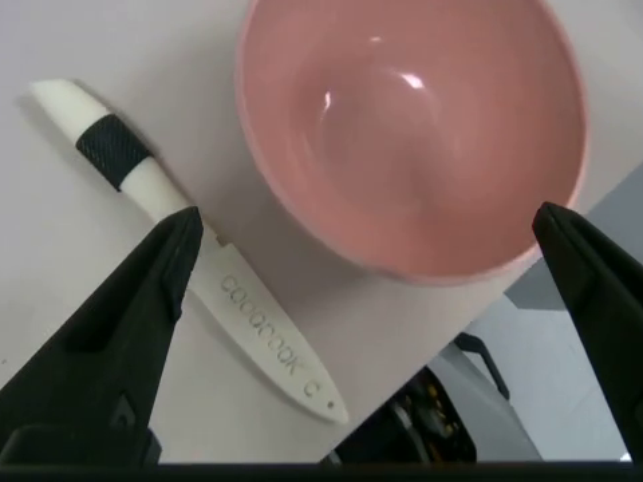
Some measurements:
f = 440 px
> What distance separates the knife at (x=240, y=297) from the bowl at (x=415, y=127) in cm? Reply in plain English.
A string stretched from the knife at (x=240, y=297) to the bowl at (x=415, y=127) would measure 13.2 centimeters.
> 53 centimeters: is the bowl at (x=415, y=127) farther than that from the camera? Answer yes or no.
No.
> Estimate the distance between the camera and the point at (x=390, y=327). (in cm) Reply in plain English.
The point at (x=390, y=327) lies at roughly 23.8 centimeters from the camera.
> Give me the depth of the knife at (x=240, y=297). (in cm) Reply in plain English.
The knife at (x=240, y=297) sits 21.3 centimeters from the camera.
